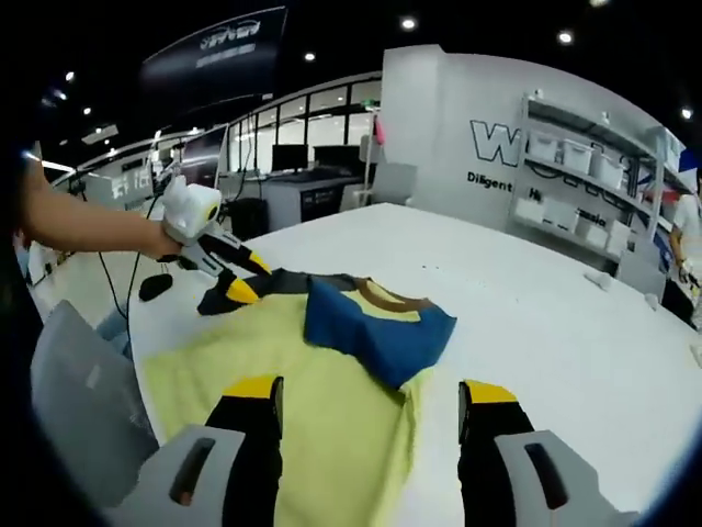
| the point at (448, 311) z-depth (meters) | 0.39 |
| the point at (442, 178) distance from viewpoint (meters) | 2.40 |
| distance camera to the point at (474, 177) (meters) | 2.21 |
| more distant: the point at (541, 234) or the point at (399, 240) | point at (541, 234) |
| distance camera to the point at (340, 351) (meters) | 0.29 |
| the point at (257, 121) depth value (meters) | 4.52 |
